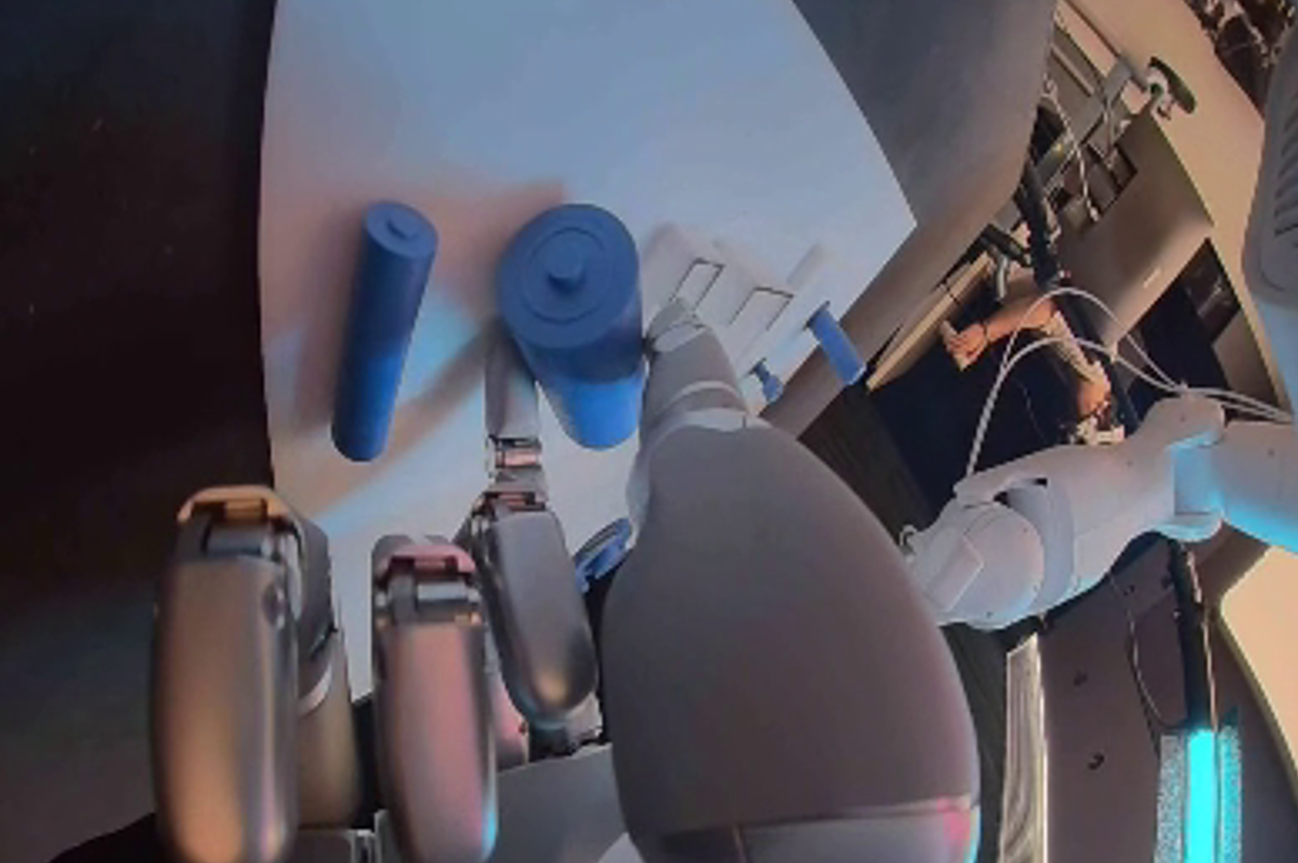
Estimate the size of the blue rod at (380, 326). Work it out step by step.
Actual size ≈ 5.1 cm
Opposite edges: (354, 460), (405, 205)
Size in pixels = √((405 - 354)² + (460 - 205)²) = 260 px
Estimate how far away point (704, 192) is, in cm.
12.4
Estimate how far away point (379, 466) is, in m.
0.128
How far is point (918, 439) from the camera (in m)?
2.098
